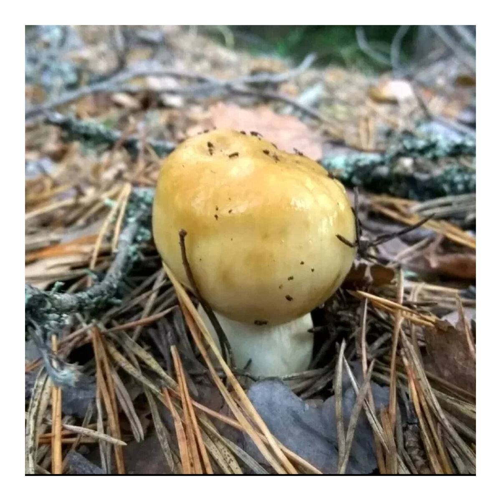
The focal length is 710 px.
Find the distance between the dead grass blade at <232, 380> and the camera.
16.5cm
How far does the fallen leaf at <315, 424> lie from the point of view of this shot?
16.0cm
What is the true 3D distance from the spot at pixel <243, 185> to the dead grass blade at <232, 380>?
4.6cm
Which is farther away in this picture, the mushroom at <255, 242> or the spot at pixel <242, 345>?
the spot at pixel <242, 345>
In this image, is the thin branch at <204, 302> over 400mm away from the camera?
no
